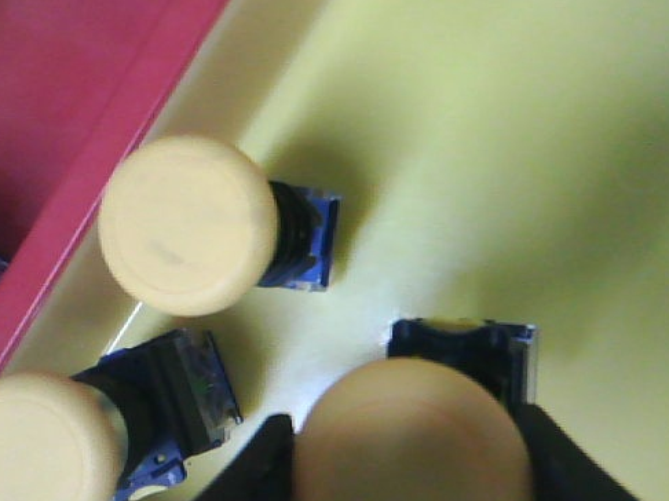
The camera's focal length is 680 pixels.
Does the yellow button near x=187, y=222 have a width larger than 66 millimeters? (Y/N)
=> N
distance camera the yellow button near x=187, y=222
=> 145 millimeters
